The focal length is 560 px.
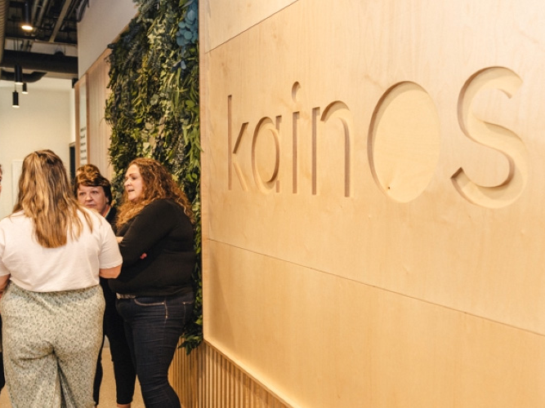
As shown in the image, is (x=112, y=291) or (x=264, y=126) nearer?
(x=264, y=126)

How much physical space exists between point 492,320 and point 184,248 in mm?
1783

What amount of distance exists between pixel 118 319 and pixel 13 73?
8.19 meters

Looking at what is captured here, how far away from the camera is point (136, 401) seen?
3824 mm

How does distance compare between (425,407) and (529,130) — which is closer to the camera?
(529,130)

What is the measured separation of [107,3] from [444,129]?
4716 mm

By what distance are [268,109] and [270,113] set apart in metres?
0.02

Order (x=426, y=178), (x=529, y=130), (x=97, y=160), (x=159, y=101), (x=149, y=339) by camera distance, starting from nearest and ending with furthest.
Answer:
(x=529, y=130)
(x=426, y=178)
(x=149, y=339)
(x=159, y=101)
(x=97, y=160)

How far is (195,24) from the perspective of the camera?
3013mm

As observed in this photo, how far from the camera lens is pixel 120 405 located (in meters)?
3.31

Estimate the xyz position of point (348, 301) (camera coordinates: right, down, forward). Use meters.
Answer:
(0.25, 0.32, 1.82)

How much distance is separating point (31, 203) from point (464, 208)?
5.45ft

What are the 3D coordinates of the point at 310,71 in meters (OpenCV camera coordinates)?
(0.14, -0.47, 1.98)

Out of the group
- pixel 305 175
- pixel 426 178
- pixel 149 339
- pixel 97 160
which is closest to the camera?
pixel 426 178

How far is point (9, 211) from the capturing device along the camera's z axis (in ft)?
36.3

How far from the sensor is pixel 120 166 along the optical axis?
4.55m

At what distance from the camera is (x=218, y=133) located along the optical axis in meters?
2.80

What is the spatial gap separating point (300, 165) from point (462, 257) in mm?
830

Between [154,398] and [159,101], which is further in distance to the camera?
[159,101]

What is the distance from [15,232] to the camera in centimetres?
216

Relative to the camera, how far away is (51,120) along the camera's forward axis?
1114 cm

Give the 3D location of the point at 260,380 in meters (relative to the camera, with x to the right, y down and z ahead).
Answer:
(-0.05, 0.77, 2.41)

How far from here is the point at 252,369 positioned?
8.28ft
